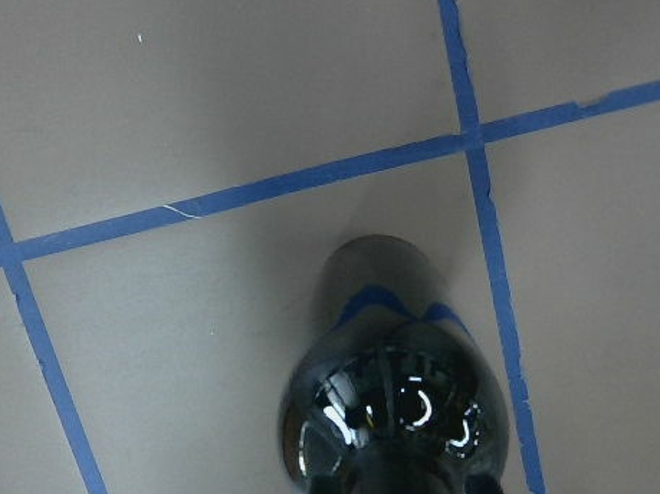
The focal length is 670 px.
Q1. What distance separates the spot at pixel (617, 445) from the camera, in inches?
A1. The camera's distance to the spot at pixel (617, 445) comes out to 14.7 in.

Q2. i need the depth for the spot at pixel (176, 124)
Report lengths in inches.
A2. Along the camera's viewing axis, the spot at pixel (176, 124) is 13.0 in out.

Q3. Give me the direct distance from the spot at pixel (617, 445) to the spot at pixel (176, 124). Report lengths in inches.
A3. The spot at pixel (617, 445) and the spot at pixel (176, 124) sit about 11.8 in from each other.

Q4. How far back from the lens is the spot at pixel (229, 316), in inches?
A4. In this image, the depth of the spot at pixel (229, 316) is roughly 13.8 in.

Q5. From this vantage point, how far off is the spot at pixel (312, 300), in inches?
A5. Seen from the camera, the spot at pixel (312, 300) lies at a depth of 13.7 in.

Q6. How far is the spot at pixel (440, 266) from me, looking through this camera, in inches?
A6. Looking through the camera, the spot at pixel (440, 266) is about 13.7 in away.

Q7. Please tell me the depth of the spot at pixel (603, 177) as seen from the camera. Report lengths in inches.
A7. The depth of the spot at pixel (603, 177) is 13.4 in.

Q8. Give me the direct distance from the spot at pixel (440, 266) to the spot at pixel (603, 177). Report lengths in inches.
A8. As the crow flies, the spot at pixel (440, 266) to the spot at pixel (603, 177) is 3.7 in.

